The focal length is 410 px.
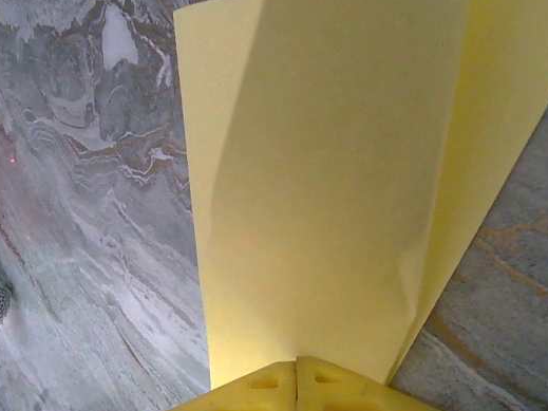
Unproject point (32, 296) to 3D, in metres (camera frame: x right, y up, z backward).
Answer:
(-0.150, -0.057, -0.259)

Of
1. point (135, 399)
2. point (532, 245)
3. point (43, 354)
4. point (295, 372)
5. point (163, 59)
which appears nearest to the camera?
point (532, 245)

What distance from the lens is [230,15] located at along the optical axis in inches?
3.51

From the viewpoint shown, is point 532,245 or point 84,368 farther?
point 84,368

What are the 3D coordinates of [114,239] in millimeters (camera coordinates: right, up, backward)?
(-59, -13, -154)

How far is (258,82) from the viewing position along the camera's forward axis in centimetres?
8.6

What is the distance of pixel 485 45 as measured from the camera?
5.5cm

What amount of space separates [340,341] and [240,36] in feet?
0.218

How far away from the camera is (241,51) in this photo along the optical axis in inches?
3.47

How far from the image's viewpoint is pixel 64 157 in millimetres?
173

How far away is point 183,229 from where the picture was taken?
0.390 ft

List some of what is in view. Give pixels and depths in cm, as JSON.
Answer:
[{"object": "paper", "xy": [345, 182], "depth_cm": 7.5}]

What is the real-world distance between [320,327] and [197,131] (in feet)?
0.183

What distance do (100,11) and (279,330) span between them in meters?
0.109

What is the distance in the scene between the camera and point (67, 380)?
241 millimetres

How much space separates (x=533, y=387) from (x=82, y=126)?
155 millimetres

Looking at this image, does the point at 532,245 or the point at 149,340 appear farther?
the point at 149,340

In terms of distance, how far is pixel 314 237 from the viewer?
83 millimetres
